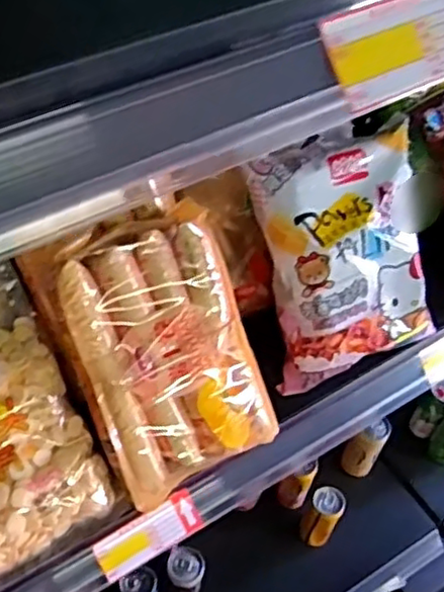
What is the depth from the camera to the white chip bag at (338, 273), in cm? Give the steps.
Edge pixels: (314, 137), (350, 368)
True size across the view ≈ 21.0 cm
Size in pixels = √((350 - 314)² + (368 - 137)²) = 234 px
Focal length ≈ 680 px
Depth = focal length × true size / size in pixels = 680 × 21.0 / 234 = 61.0 cm
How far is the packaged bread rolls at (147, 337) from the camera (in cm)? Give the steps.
Edge pixels: (99, 222), (208, 469)
True size across the view ≈ 21.7 cm
Size in pixels = √((208 - 99)² + (469 - 222)²) = 270 px
Depth = focal length × true size / size in pixels = 680 × 21.7 / 270 = 54.7 cm
